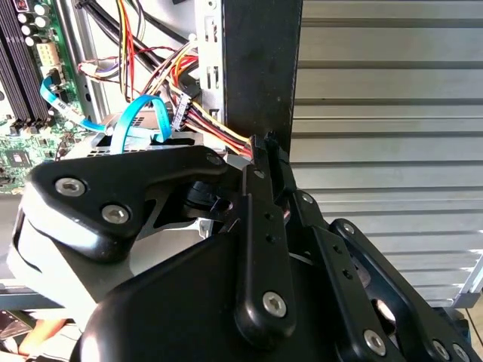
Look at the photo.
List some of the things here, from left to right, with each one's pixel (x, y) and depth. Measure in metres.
- black RAM module: [15, 47]; 0.272 m
- green motherboard: [23, 150]; 0.332 m

